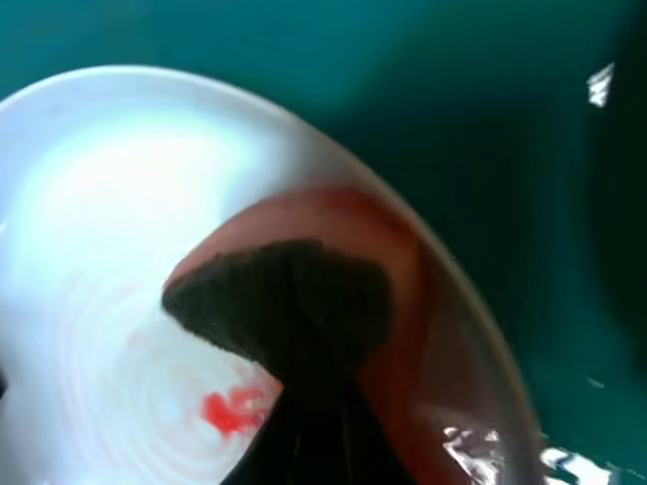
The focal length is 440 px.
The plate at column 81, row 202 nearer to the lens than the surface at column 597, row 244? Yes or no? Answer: no
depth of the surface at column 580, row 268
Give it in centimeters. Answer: 9.1
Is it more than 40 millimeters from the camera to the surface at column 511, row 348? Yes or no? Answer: yes
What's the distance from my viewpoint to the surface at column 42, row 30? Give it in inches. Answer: 4.8
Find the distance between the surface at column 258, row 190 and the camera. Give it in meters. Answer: 0.109
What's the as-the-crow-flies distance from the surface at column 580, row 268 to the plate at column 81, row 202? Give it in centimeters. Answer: 12.9
